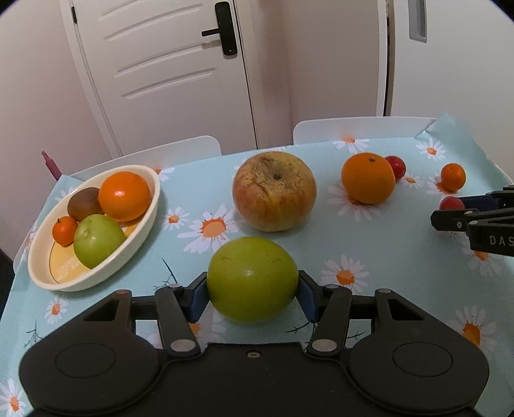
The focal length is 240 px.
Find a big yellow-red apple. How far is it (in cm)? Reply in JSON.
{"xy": [275, 191], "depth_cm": 18.0}
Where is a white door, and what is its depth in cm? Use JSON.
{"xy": [167, 64], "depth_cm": 88.3}
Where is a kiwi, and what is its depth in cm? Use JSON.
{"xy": [84, 202], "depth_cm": 24.7}
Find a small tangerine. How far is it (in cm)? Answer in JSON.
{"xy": [64, 229], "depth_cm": 22.6}
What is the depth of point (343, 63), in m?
0.425
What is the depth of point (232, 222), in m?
0.238
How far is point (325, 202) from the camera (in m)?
0.241
